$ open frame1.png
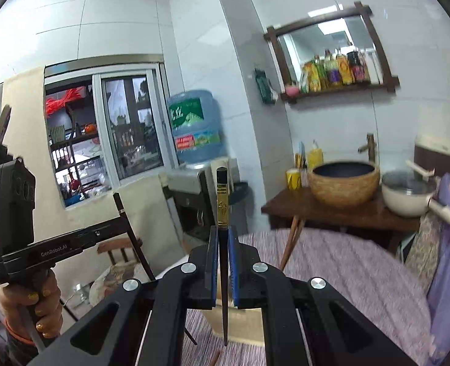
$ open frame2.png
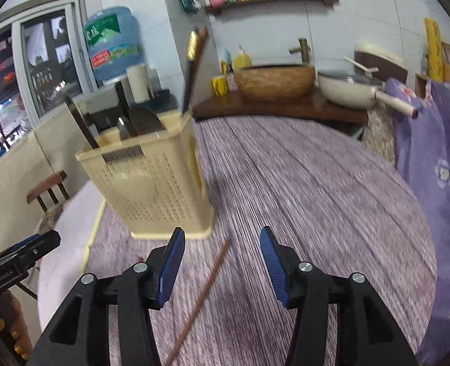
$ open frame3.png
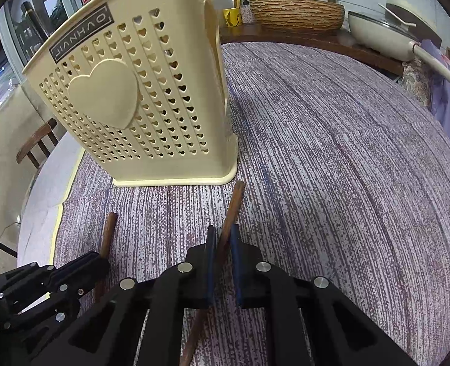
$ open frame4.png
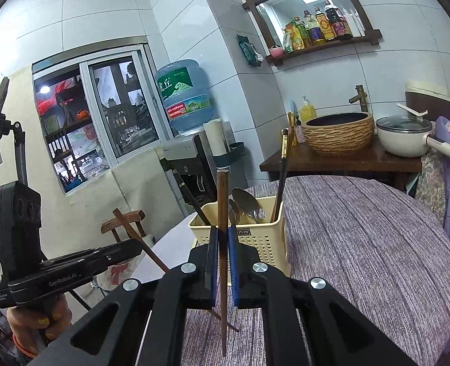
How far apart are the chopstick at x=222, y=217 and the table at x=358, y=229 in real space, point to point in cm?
37.0 cm
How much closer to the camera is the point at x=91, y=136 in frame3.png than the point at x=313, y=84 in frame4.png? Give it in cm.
83.3 cm
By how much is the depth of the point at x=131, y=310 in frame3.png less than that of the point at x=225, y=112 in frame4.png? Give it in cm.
96.1 cm
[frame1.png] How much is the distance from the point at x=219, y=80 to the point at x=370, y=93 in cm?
87.4 cm
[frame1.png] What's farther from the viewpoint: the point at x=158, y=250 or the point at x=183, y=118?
the point at x=158, y=250
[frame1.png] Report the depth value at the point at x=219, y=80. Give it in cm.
94.5 cm
